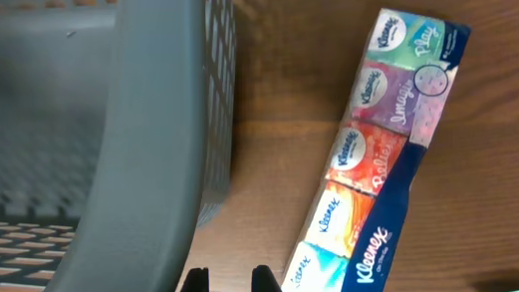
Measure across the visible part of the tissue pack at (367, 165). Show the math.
True span ≈ 6.6 cm
Edge pixels: (330, 153), (411, 180)
Apparent span = √((411 - 330)² + (180 - 153)²) = 85 px
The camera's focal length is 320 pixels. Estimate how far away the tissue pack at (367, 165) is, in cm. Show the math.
Depth = focal length × true span / apparent span = 320 × 6.6 / 85 = 24.8 cm
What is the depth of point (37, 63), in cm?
36.0
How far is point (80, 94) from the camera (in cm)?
34.5
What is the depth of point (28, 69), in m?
0.360
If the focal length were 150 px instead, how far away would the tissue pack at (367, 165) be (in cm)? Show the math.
Depth = focal length × true span / apparent span = 150 × 6.6 / 85 = 11.6 cm
